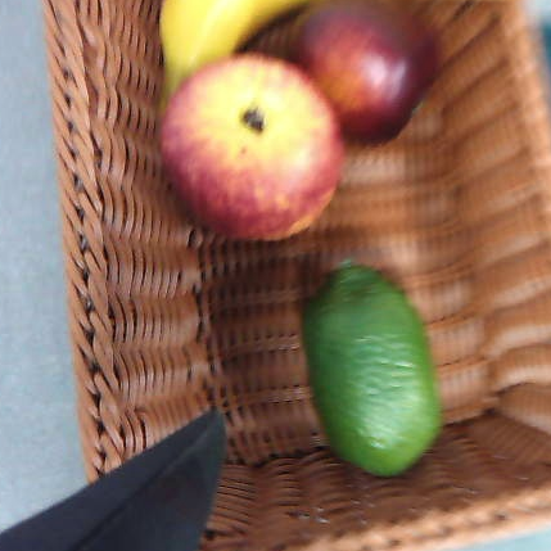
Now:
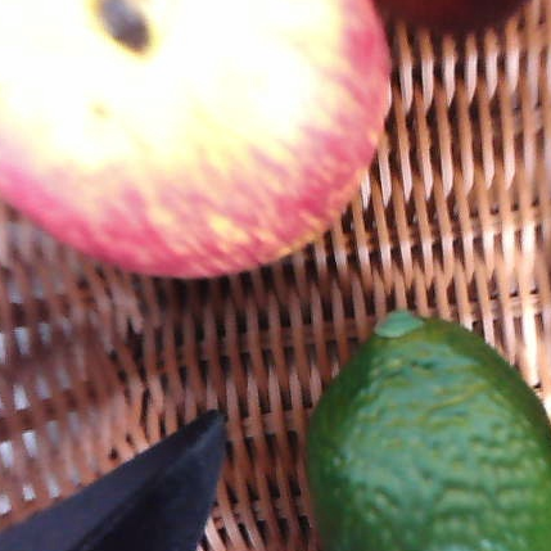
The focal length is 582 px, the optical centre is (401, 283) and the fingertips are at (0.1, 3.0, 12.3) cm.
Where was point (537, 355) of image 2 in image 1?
[420, 308]
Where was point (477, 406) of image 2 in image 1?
[385, 302]
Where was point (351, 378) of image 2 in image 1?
[325, 289]
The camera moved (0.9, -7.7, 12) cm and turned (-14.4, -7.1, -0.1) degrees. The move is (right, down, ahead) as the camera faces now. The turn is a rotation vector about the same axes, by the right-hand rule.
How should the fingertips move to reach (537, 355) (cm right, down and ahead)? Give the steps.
Match in image 1: (420, 308)
Lens distortion: small
Without the rotation = (420, 308) rotated by (14.4, 7.1, 0.1) degrees = (495, 159)
Parallax in y = 159 − 355 = -196 px
Pixels from centre = 159 − 283 = -124 px
Depth = (focal length × move down − pixels from centre × move ahead) ÷ parallax = (582 × (-7.7) − (-124) × 12) ÷ (-196) = (-4481.4 − (-1488)) ÷ (-196) = -2993.4 ÷ (-196) = 15.3 cm
Right of the camera = (x − centre x) × depth ÷ focal length = (537 − 401) × 15.3 ÷ 582 = 3.6 cm
Down from the camera = (y − centre y) × depth ÷ focal length = (355 − 283) × 15.3 ÷ 582 = 1.9 cm
Offset = (right, down, depth) − fingertips = (3.6, 1.9, 15.3) − (0.1, 3.0, 12.3) = (3.5, -1.1, 3.0) cm
Would closing now pinch that exact spot? no
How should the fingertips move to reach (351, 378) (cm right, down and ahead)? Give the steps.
Match in image 1: (325, 289)
Lens distortion: small
Without the rotation = (325, 289) rotated by (14.4, 7.1, 0.1) degrees = (397, 140)
Parallax in y = 140 − 378 = -238 px
Pixels from centre = 140 − 283 = -143 px
Depth = (focal length × move down − pixels from centre × move ahead) ÷ parallax = (582 × (-7.7) − (-143) × 12) ÷ (-238) = (-4481.4 − (-1716)) ÷ (-238) = -2765.4 ÷ (-238) = 11.6 cm
Right of the camera = (x − centre x) × depth ÷ focal length = (351 − 401) × 11.6 ÷ 582 = -1.0 cm
Down from the camera = (y − centre y) × depth ÷ focal length = (378 − 283) × 11.6 ÷ 582 = 1.9 cm
Offset = (right, down, depth) − fingertips = (-1.0, 1.9, 11.6) − (0.1, 3.0, 12.3) = (-1.1, -1.1, -0.7) cm
Would closing now pinch that exact spot? maybe
